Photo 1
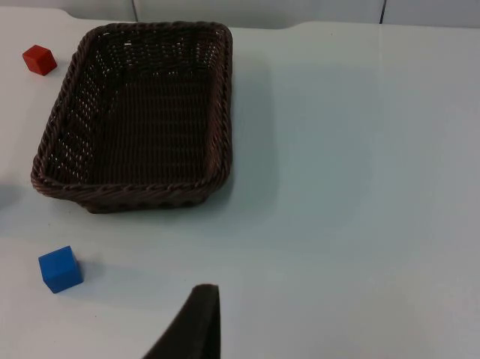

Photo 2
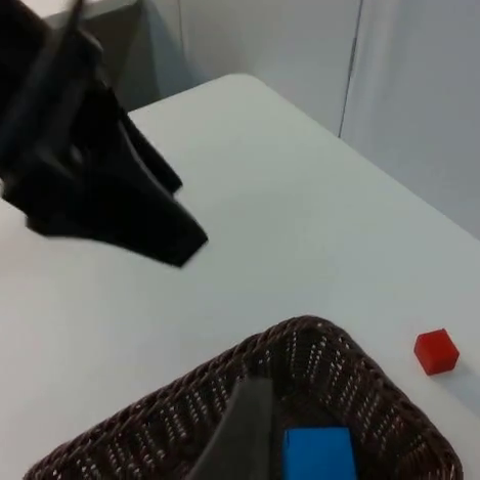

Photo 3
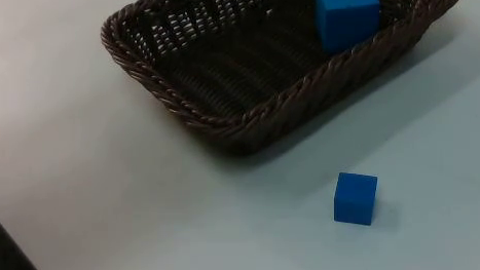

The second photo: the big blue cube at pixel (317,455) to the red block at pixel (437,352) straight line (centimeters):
17.5
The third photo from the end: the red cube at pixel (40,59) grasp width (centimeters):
3.9
